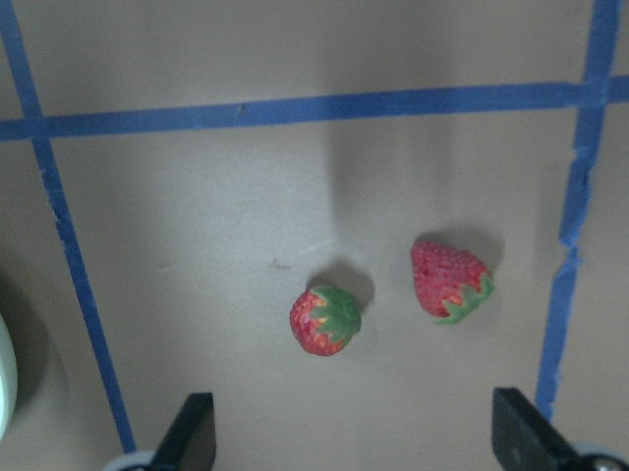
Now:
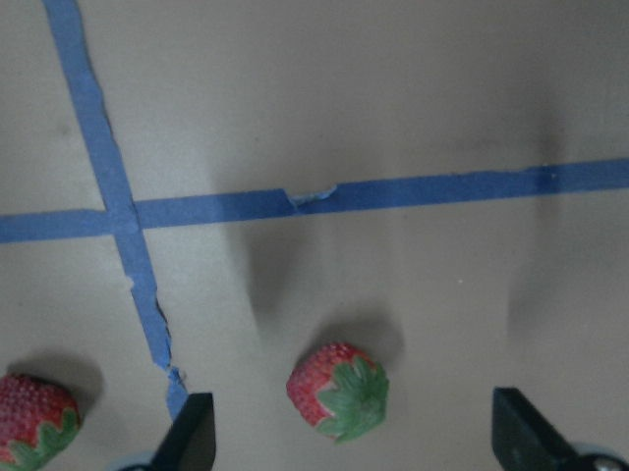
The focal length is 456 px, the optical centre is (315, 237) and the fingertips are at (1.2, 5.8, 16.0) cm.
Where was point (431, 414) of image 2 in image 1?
out of view
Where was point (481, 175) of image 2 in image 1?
out of view
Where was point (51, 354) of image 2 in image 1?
[465, 226]
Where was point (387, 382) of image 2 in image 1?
out of view
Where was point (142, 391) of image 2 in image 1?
[536, 268]
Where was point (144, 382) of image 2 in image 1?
[541, 259]
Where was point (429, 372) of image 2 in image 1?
out of view
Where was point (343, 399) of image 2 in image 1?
out of view
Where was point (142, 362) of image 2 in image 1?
[547, 239]
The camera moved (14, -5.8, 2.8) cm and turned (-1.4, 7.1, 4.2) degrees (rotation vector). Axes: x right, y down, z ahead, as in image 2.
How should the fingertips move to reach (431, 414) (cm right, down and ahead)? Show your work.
Match in image 1: out of view, so can't triangulate
Depth by eye ≈ 18.5 cm
Right of the camera = (x - centre x) · depth / focal length = (431 - 315) · 18.5 / 456 = 4.7 cm
Down from the camera = (y - centre y) · depth / focal length = (414 - 237) · 18.5 / 456 = 7.2 cm
From the fingertips = (right, down, depth) - fingertips = (4.7, 7.2, 18.5) - (1.2, 5.8, 16.0) = (3.5, 1.4, 2.5) cm
Between the fingers? no
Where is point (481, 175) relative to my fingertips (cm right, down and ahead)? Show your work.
Match in image 1: out of view, so can't triangulate
Depth by eye ≈ 14.1 cm
Right of the camera = (x - centre x) · depth / focal length = (481 - 315) · 14.1 / 456 = 5.1 cm
Down from the camera = (y - centre y) · depth / focal length = (175 - 237) · 14.1 / 456 = -1.9 cm
From the fingertips = (right, down, depth) - fingertips = (5.1, -1.9, 14.1) - (1.2, 5.8, 16.0) = (3.9, -7.7, -1.9) cm
Between the fingers? no
